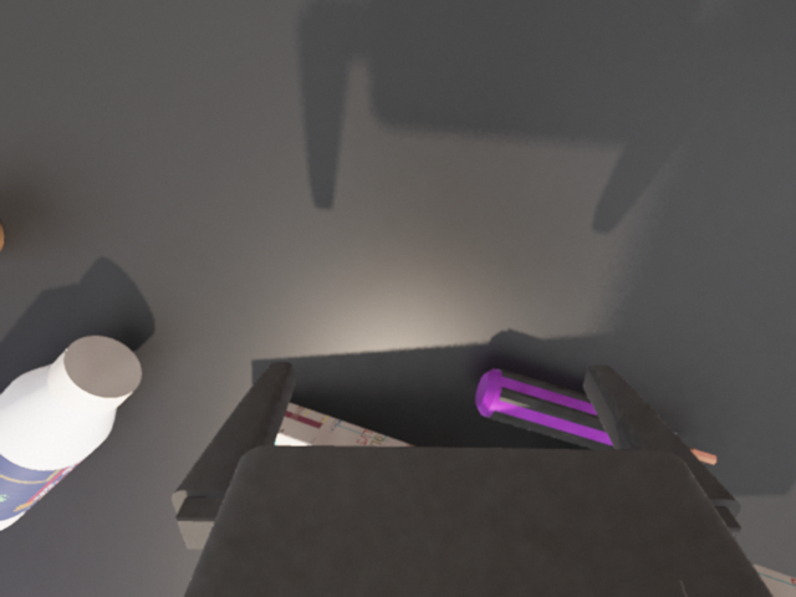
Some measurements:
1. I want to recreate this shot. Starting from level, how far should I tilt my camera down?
approx. 65°
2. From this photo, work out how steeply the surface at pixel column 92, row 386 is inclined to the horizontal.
approx. 90°
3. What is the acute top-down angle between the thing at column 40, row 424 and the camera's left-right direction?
approx. 42°
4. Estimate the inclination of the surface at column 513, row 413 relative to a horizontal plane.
approx. 8°
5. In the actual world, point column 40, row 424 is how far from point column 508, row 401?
approx. 19 cm
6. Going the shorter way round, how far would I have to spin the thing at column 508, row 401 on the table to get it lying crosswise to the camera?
approx. 16°
